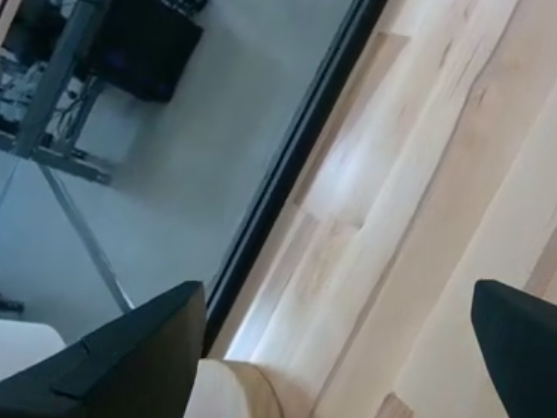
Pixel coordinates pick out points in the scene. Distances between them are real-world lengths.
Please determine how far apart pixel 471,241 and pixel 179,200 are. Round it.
Around 216 centimeters.

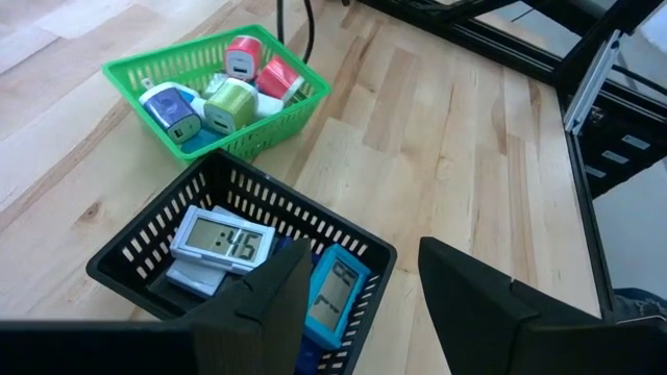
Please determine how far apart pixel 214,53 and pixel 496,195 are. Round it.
Around 33 centimeters.

